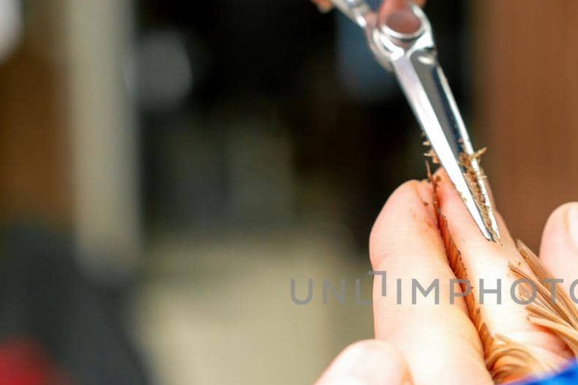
Q1. Estimate the real-world distance between pixel 402,19 and the metal scissors blade located at 444,131. A rough figure will do.
A1. Just about 48 millimetres.

Q2. Estimate the real-world distance between pixel 500,338 and pixel 445,368. A rough figure will do.
A2. Just about 23 millimetres.

Q3. From this vantage point, how far off is the metal scissors blade located at 444,131? A rough figure will do.
A3. The metal scissors blade located at 444,131 sits about 415 millimetres away.

Q4. ok so pixel 402,19 and pixel 445,368, which one is further away from the camera in this shot
A4. Pixel 402,19, by depth.

Q5. From the camera, how far is pixel 471,204? A rough figure will do.
A5. Approximately 399 millimetres.

Q6. I'd like the distance from the camera to pixel 500,338. A rough figure will do.
A6. I'd say 372 millimetres.

